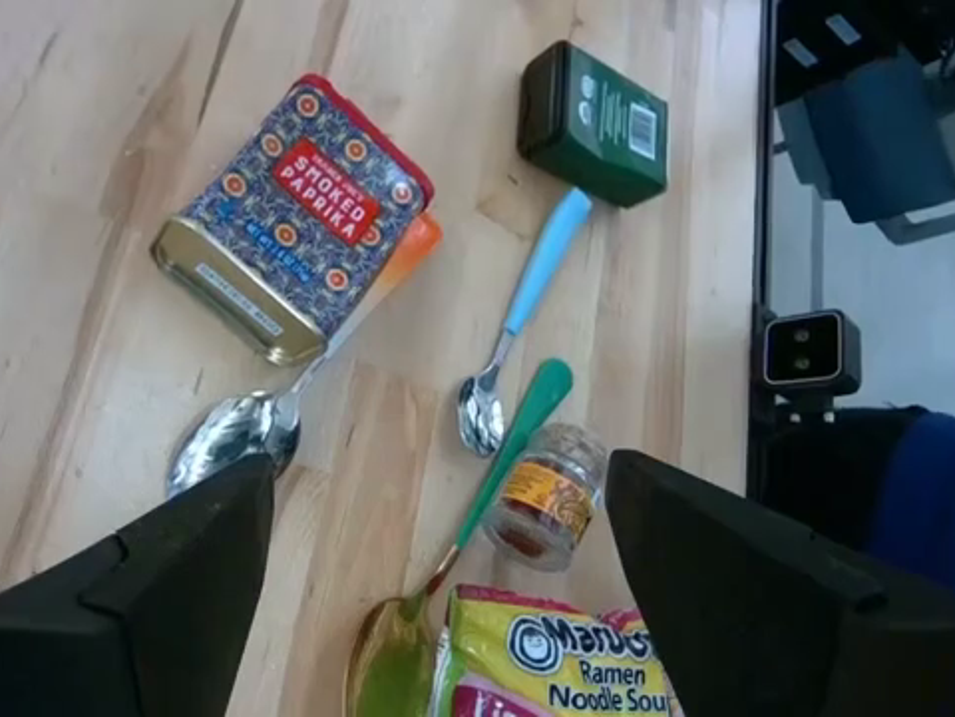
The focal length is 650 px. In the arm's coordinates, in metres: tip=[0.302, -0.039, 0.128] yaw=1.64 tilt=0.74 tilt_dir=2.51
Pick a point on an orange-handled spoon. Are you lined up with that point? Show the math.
Orange-handled spoon: pixel (231, 439)
Where the gripper would land if it went straight down: (214, 483)
Offset right in the image ≈ 0.003 m
Offset up in the image ≈ 0.015 m
Image right, in the arm's axes = (cos(yaw), sin(yaw)) = (cos(1.64), sin(1.64)) = (-0.069, 0.998)
Image up, in the arm's axes = (-sin(yaw), cos(yaw)) = (-0.998, -0.069)
Move = offset right × image right + offset up × image up = 0.003 × (-0.069, 0.998) + 0.015 × (-0.998, -0.069) = (-0.015, 0.002) m
New position = tip + move = (0.302, -0.039) + (-0.015, 0.002) = (0.287, -0.037) m
Length of the move = √((-0.015)² + 0.002²) = 0.015 m
Lined up (within 0.02 m)? 0.015 < 0.02, so yes
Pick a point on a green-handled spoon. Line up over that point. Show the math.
Green-handled spoon: pixel (490, 478)
Where the gripper would land if it went straight down: (214, 483)
Offset right in the image ≈ 0.122 m
Offset up in the image ≈ 0.003 m
Image right, in the arm's axes = (cos(yaw), sin(yaw)) = (cos(1.64), sin(1.64)) = (-0.069, 0.998)
Image up, in the arm's axes = (-sin(yaw), cos(yaw)) = (-0.998, -0.069)
Move = offset right × image right + offset up × image up = 0.122 × (-0.069, 0.998) + 0.003 × (-0.998, -0.069) = (-0.011, 0.122) m
New position = tip + move = (0.302, -0.039) + (-0.011, 0.122) = (0.291, 0.083) m
Length of the move = √((-0.011)² + 0.122²) = 0.122 m
Lined up to begin with (within 0.02 m)? 0.122 ≥ 0.02, so no
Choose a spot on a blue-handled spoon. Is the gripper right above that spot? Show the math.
Blue-handled spoon: pixel (528, 299)
Where the gripper would land if it went straight down: (214, 483)
Offset right in the image ≈ 0.148 m
Offset up in the image ≈ 0.089 m
Image right, in the arm's axes = (cos(yaw), sin(yaw)) = (cos(1.64), sin(1.64)) = (-0.069, 0.998)
Image up, in the arm's axes = (-sin(yaw), cos(yaw)) = (-0.998, -0.069)
Move = offset right × image right + offset up × image up = 0.148 × (-0.069, 0.998) + 0.089 × (-0.998, -0.069) = (-0.099, 0.142) m
New position = tip + move = (0.302, -0.039) + (-0.099, 0.142) = (0.203, 0.103) m
Length of the move = √((-0.099)² + 0.142²) = 0.173 m
Lined up (within 0.02 m)? 0.173 ≥ 0.02, so no
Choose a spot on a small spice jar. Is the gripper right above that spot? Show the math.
Small spice jar: pixel (542, 496)
Where the gripper would land if it went straight down: (214, 483)
Offset right in the image ≈ 0.124 m
Offset up in the image ≈ -0.006 m
Image right, in the arm's axes = (cos(yaw), sin(yaw)) = (cos(1.64), sin(1.64)) = (-0.069, 0.998)
Image up, in the arm's axes = (-sin(yaw), cos(yaw)) = (-0.998, -0.069)
Move = offset right × image right + offset up × image up = 0.124 × (-0.069, 0.998) + (-0.006) × (-0.998, -0.069) = (-0.003, 0.124) m
New position = tip + move = (0.302, -0.039) + (-0.003, 0.124) = (0.299, 0.085) m
Length of the move = √((-0.003)² + 0.124²) = 0.124 m
Lined up (within 0.02 m)? 0.124 ≥ 0.02, so no
